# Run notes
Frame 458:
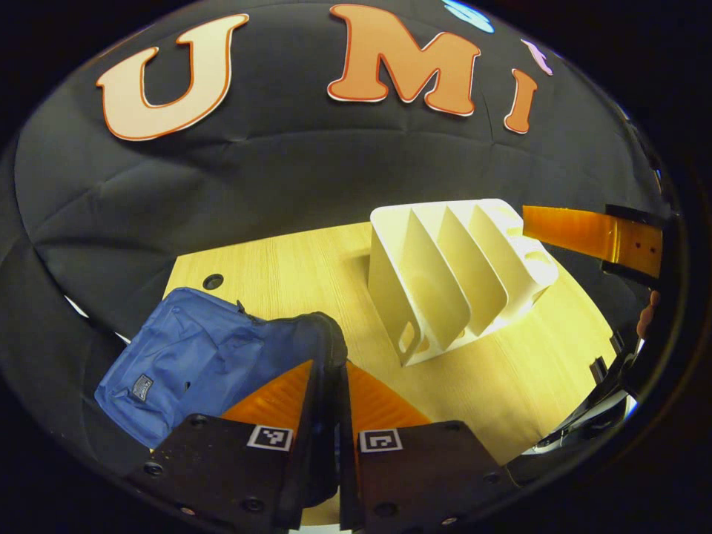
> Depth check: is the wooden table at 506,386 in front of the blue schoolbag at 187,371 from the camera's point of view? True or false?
False.
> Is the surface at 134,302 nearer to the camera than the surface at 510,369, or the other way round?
surface at 510,369
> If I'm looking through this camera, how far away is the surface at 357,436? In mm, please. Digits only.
63
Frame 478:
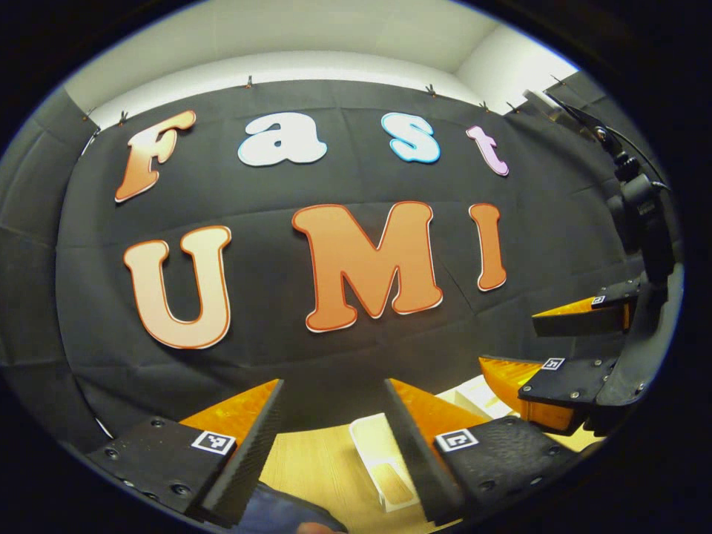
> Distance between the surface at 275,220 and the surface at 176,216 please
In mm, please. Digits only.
259
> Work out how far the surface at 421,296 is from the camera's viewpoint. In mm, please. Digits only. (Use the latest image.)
638
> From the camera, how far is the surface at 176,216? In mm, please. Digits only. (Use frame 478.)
443
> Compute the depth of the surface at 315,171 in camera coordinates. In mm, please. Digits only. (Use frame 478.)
553
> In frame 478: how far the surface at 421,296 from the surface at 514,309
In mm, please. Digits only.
540
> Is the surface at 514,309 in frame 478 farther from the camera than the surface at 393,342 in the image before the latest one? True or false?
True.
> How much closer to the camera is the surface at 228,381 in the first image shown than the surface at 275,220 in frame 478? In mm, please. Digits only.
255
